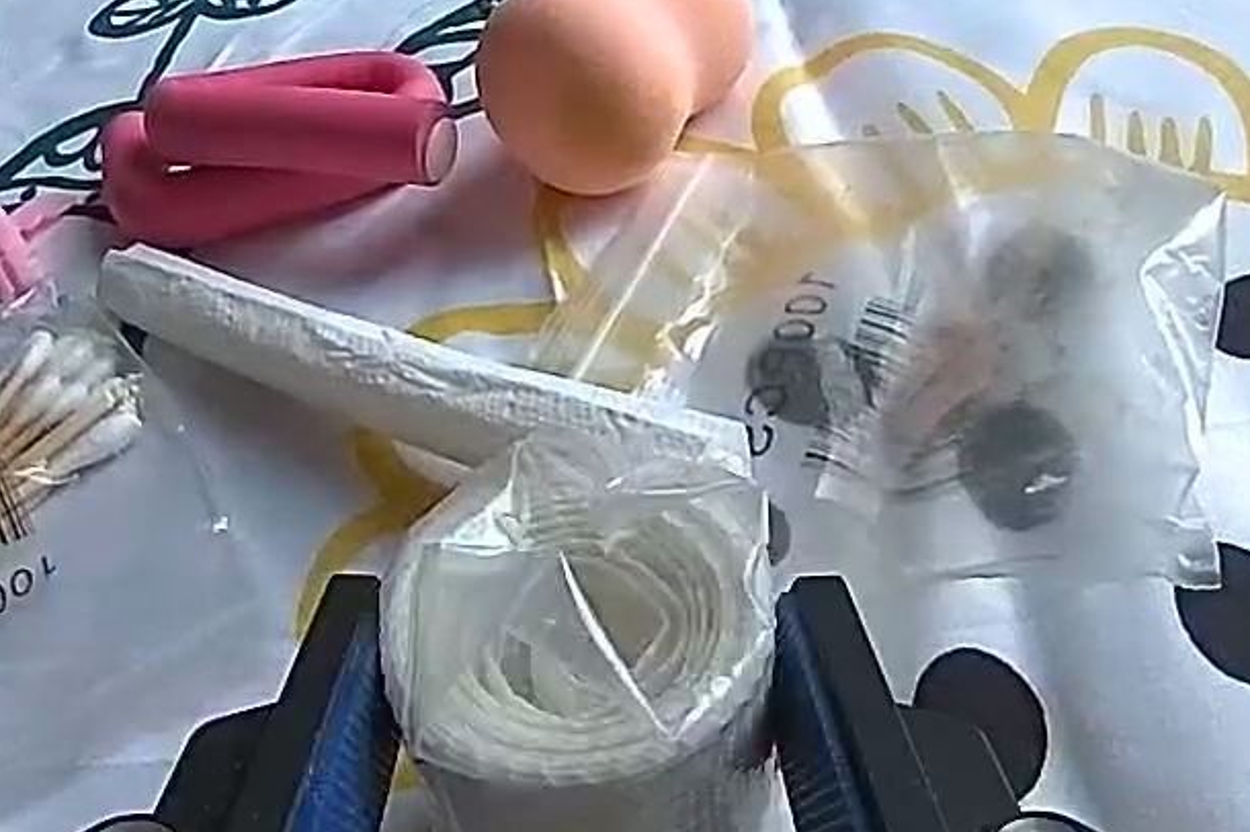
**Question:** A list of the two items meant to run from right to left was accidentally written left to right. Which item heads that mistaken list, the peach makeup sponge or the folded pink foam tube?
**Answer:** The folded pink foam tube.

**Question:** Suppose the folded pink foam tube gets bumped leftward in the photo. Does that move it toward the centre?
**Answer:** No.

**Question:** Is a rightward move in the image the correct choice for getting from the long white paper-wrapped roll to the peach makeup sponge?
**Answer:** Yes.

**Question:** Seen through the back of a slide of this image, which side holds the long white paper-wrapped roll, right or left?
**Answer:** Right.

